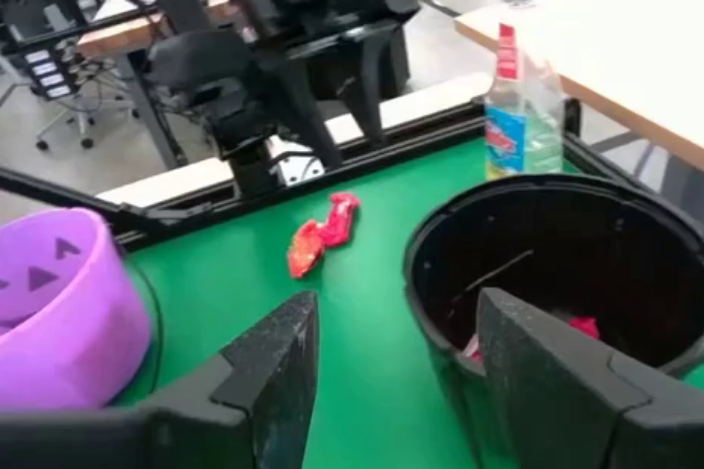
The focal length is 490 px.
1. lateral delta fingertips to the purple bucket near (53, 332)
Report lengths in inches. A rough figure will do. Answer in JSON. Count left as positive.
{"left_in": 9}
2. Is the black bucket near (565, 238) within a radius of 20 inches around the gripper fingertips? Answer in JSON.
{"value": true}
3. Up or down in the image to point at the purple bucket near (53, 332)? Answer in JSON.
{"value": "down"}
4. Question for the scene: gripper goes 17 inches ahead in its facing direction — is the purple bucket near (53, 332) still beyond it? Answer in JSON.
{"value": false}
